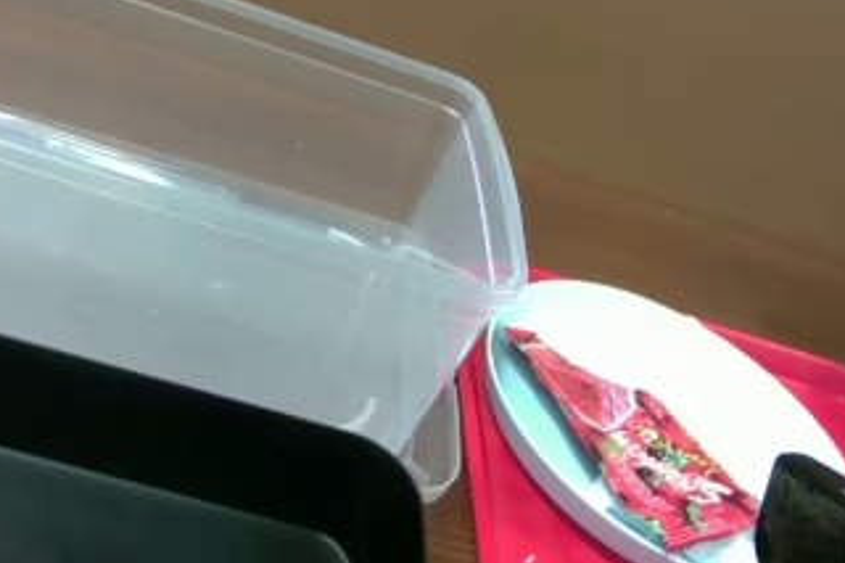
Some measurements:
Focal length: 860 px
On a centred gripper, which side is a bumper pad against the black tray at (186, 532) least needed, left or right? right
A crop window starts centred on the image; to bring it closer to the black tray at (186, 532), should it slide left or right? left
